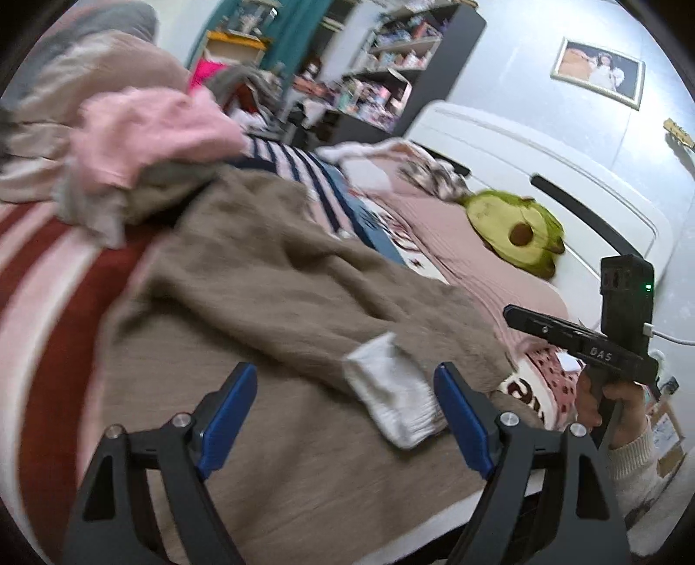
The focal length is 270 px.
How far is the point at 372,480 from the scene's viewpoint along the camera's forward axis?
16.2 centimetres

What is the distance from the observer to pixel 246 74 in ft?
4.044

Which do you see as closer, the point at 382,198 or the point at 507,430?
the point at 507,430

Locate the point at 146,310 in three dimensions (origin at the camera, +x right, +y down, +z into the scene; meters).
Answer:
(-0.174, 0.015, 0.187)

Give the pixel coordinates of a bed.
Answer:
(26, 278)

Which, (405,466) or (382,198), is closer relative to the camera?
(405,466)

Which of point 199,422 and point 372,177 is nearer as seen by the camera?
point 199,422

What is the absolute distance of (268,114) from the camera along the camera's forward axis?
1.650 metres

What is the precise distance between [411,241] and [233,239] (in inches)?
20.17

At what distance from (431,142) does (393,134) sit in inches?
11.86

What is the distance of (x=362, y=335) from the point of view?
0.848 ft

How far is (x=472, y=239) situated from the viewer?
72.1 cm

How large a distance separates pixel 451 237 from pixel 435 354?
20.41 inches

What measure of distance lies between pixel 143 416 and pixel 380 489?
17.7 cm

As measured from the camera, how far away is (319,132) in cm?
185.1

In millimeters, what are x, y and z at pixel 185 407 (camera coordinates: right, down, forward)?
(-113, 82, 152)

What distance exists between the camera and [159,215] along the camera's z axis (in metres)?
0.311

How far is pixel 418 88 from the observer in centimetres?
121.1

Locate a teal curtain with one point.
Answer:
(300,39)
